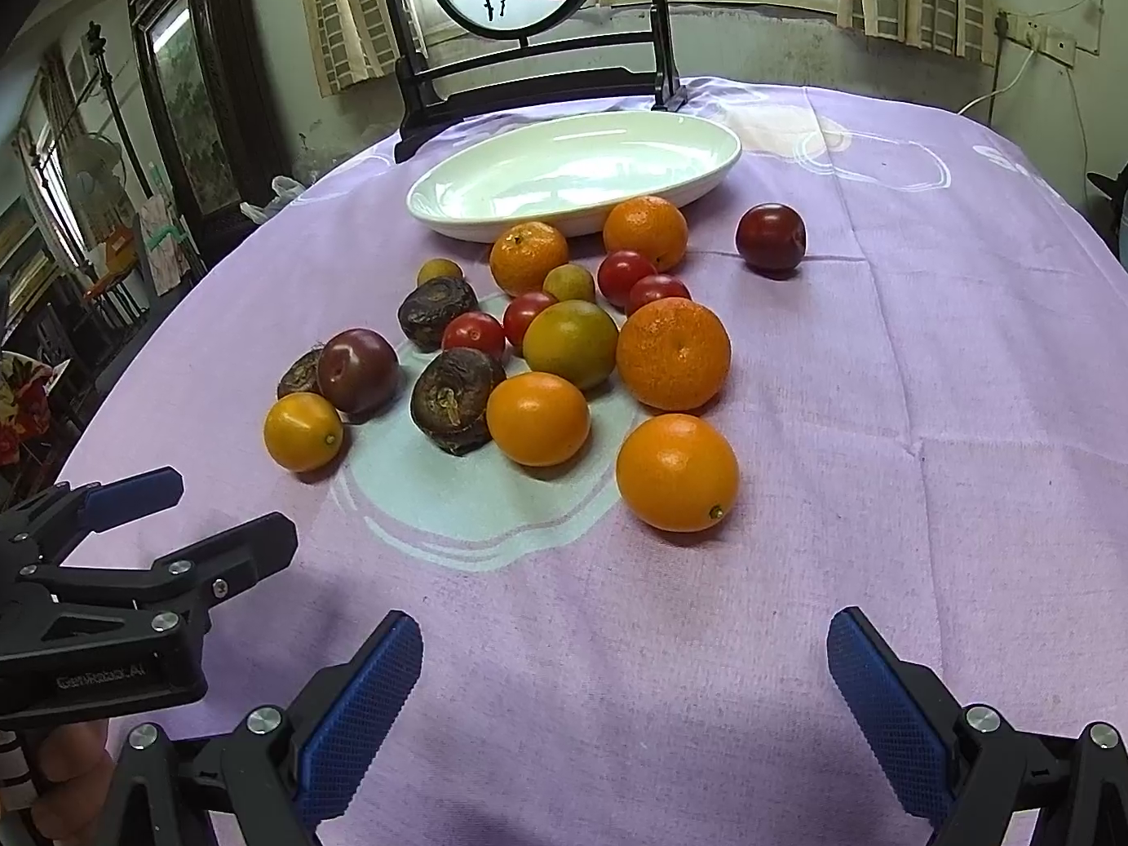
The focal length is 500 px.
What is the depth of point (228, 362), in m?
0.28
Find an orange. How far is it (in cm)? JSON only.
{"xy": [675, 470], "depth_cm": 14.8}
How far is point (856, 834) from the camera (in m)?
0.10
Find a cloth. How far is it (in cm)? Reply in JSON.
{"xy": [625, 772], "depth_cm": 12.2}
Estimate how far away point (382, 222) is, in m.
0.37
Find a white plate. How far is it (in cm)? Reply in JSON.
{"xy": [563, 171], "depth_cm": 36.9}
